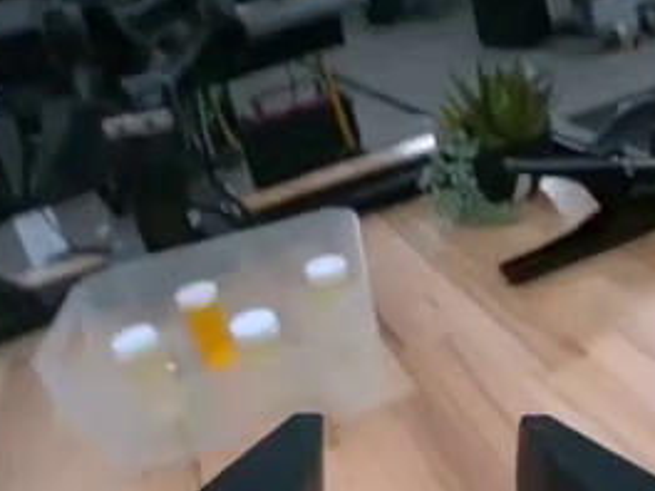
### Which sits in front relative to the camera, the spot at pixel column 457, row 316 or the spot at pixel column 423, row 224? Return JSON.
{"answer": "spot at pixel column 457, row 316"}

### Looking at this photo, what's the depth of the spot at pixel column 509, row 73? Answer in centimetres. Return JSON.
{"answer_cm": 66.3}

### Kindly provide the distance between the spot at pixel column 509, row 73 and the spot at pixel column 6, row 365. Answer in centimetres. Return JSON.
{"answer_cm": 47.9}

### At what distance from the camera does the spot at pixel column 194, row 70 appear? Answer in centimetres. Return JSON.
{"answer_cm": 86.8}

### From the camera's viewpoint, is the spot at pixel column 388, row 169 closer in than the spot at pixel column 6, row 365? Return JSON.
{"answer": false}

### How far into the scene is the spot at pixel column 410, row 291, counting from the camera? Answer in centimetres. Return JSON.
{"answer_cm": 59.3}

